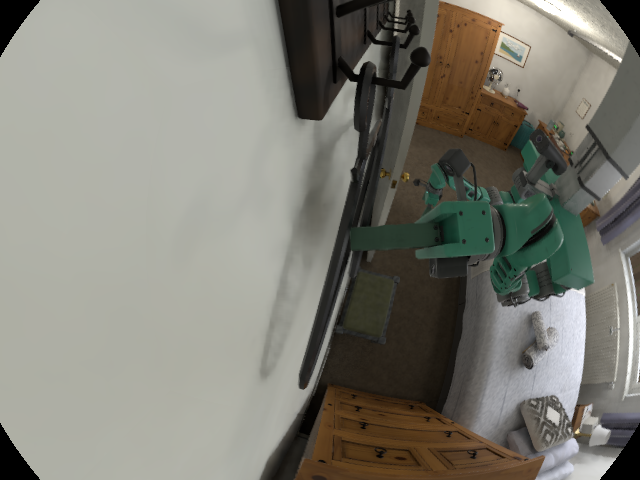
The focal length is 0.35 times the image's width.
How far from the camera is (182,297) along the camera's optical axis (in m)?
0.072

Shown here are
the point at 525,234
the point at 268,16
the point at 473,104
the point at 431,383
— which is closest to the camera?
the point at 268,16

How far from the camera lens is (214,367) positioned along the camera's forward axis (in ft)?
0.333

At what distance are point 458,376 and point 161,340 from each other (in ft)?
5.562

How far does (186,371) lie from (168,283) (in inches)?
1.90

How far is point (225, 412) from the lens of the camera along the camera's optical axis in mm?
119

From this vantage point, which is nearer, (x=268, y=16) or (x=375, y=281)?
(x=268, y=16)

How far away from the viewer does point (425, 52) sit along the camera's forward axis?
0.278 feet

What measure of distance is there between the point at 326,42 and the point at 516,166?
152.71 inches

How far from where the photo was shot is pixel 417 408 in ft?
3.626

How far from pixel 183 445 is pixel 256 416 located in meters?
0.154

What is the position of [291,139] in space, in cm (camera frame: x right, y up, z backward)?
(-1.8, 6.5, -13.3)

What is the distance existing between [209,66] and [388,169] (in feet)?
3.848

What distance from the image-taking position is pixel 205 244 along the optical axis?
8.1cm

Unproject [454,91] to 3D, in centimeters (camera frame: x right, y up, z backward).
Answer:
(173.6, 191.7, -204.4)

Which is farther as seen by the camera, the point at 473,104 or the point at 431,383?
the point at 473,104

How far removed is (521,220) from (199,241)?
0.281 meters

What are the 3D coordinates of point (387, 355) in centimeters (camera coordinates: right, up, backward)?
(52.5, -89.8, -151.3)

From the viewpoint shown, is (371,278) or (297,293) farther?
(371,278)

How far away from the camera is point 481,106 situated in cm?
210.4

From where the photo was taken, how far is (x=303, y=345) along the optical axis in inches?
15.52

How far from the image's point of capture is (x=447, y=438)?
1.854 feet

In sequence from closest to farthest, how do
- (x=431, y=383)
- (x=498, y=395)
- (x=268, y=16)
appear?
1. (x=268, y=16)
2. (x=498, y=395)
3. (x=431, y=383)
